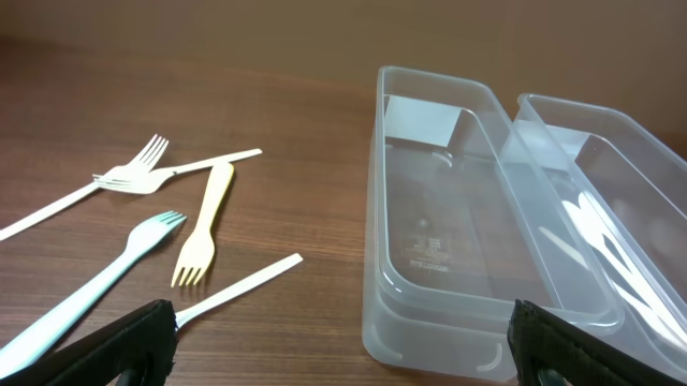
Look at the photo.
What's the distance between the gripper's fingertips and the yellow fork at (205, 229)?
About 23.7 centimetres.
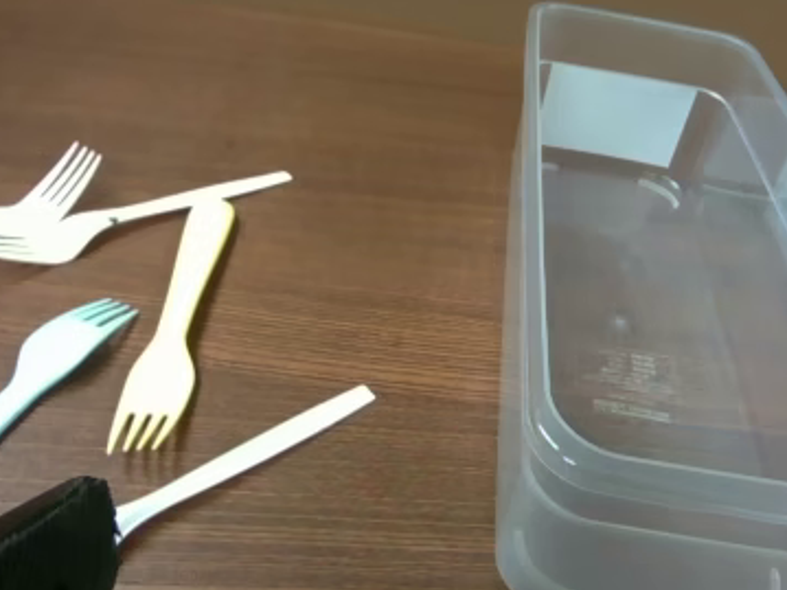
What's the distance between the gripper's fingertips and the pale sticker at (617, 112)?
About 37.8 centimetres.
